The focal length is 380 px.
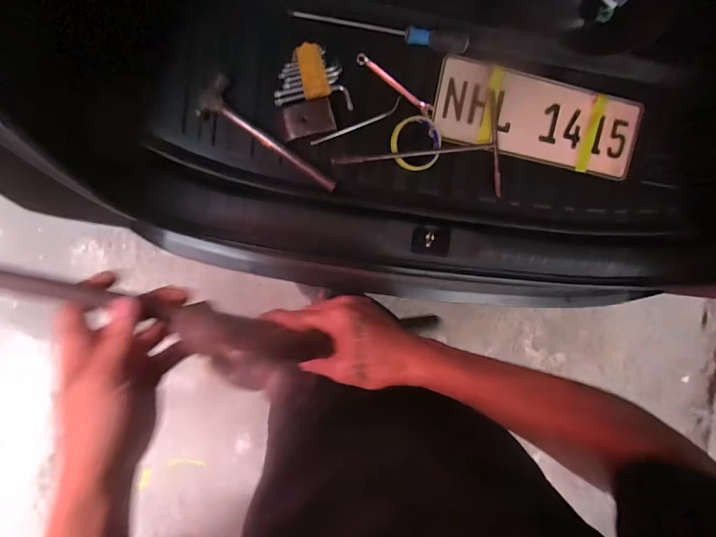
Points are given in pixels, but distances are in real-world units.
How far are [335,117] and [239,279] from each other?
826mm

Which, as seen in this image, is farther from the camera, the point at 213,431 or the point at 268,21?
the point at 213,431

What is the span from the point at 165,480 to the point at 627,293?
5.043 feet

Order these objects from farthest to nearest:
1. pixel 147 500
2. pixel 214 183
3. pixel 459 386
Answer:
pixel 147 500
pixel 214 183
pixel 459 386

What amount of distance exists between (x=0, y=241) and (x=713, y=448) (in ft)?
8.724

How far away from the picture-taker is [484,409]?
0.367m

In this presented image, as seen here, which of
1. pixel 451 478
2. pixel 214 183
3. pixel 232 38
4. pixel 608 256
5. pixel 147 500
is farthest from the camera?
pixel 147 500

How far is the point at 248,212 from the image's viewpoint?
72.7 centimetres

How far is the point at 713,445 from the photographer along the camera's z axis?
4.896ft

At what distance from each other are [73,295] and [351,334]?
23.2 centimetres

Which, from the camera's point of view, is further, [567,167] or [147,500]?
[147,500]

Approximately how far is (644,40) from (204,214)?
85.0 centimetres

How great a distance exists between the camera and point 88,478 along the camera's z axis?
274 mm

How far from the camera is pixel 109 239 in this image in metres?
1.255

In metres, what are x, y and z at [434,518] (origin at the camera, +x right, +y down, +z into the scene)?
(0.088, 0.287, 0.437)

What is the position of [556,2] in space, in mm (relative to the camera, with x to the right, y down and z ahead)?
(321, -430, 616)

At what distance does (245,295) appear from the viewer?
4.289 ft

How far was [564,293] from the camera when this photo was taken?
907 mm

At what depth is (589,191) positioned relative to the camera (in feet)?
2.354

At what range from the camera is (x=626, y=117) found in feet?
2.276

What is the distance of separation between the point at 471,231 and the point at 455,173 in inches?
5.54

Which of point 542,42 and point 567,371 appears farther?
point 567,371

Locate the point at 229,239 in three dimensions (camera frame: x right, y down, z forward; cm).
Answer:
(-25.1, -5.7, 74.5)
